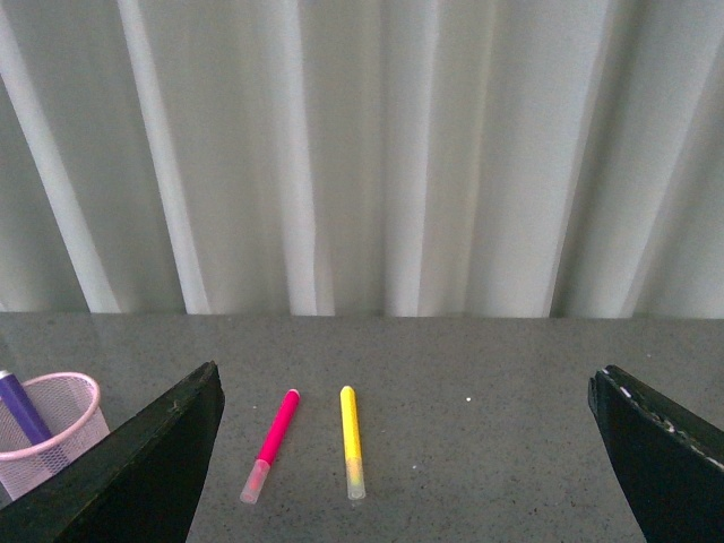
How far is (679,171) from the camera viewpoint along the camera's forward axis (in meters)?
0.53

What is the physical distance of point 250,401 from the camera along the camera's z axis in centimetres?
50.3

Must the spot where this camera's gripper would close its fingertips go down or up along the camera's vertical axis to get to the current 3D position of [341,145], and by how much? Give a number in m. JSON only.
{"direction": "up", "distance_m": 0.186}

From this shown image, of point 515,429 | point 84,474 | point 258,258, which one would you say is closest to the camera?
point 84,474

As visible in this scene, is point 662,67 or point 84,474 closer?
point 84,474

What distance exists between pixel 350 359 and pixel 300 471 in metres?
0.17

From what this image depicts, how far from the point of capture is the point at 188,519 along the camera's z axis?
86 millimetres

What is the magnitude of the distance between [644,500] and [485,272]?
1.904 feet

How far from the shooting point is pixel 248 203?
0.61 m

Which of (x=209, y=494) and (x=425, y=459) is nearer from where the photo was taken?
(x=209, y=494)

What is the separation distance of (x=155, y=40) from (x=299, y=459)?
0.46 meters

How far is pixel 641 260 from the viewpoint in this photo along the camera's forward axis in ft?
1.96

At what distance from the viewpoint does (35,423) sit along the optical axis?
0.37 metres

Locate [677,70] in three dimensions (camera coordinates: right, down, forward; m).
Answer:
(0.340, -0.223, 0.482)

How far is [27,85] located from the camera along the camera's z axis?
0.49 m

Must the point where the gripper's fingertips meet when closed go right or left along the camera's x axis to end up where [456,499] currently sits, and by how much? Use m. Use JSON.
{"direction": "right", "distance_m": 0.074}

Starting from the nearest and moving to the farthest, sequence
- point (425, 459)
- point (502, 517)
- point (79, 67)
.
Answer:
point (502, 517) < point (425, 459) < point (79, 67)

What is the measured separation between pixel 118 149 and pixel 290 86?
0.25 meters

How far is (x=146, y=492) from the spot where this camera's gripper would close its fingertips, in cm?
5.3

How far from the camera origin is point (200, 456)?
90mm

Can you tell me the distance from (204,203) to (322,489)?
14.76 inches

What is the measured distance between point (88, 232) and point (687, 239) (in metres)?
0.81

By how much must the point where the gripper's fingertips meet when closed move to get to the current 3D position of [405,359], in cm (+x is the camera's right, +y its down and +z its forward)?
(4.6, 8.1, 46.7)

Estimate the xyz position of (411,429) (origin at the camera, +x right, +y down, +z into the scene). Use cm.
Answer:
(5.0, 15.7, 46.4)

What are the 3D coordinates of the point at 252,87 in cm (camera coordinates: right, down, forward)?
(-13.1, -22.7, 53.7)

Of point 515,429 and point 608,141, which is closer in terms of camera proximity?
point 515,429

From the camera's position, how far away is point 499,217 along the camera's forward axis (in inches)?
23.60
